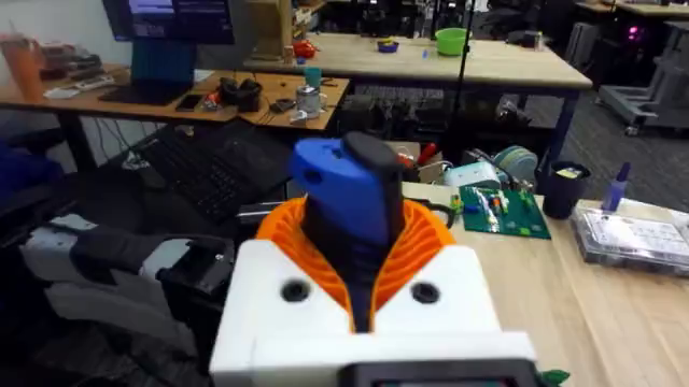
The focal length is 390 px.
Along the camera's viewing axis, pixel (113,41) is 2.58 m out.
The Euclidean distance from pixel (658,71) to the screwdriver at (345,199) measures 4.18 m.
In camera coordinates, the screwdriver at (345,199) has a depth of 0.15 m.
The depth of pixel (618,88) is 3.68 m.
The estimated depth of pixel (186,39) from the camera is 1.86 m.
